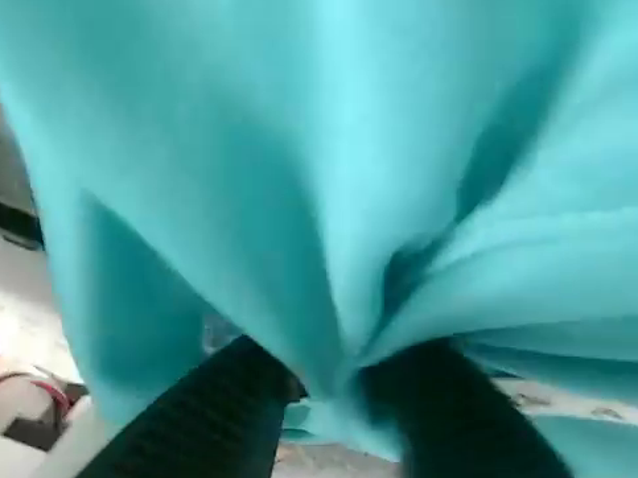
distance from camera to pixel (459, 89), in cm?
7.5
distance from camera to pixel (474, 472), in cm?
8.3
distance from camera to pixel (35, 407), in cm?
17.4
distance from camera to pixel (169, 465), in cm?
8.7
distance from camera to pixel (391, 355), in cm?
11.5
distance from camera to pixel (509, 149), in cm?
8.0
